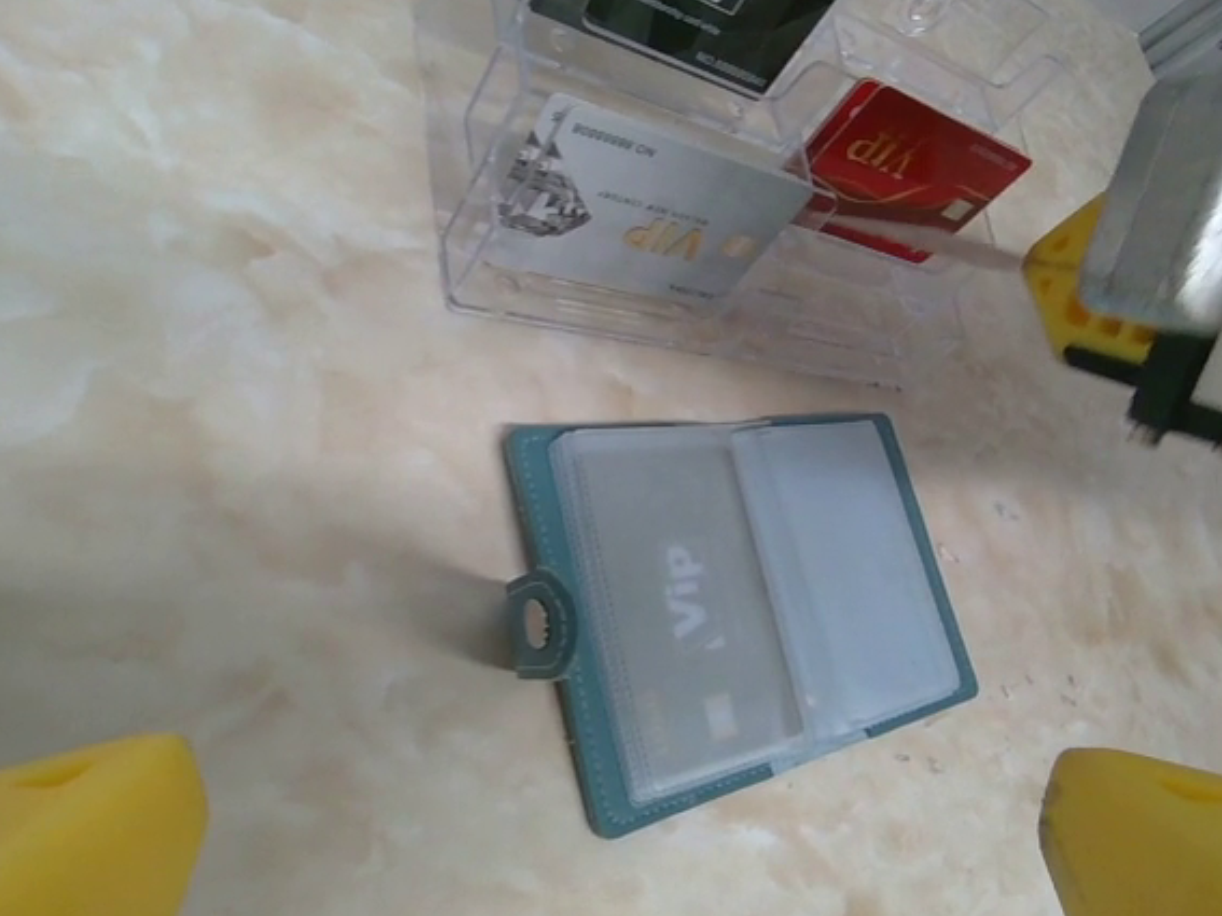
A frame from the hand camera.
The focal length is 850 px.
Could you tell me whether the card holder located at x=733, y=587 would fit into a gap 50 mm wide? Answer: no
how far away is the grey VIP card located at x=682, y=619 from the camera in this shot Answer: 225 mm
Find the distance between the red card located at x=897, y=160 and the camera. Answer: 275 mm
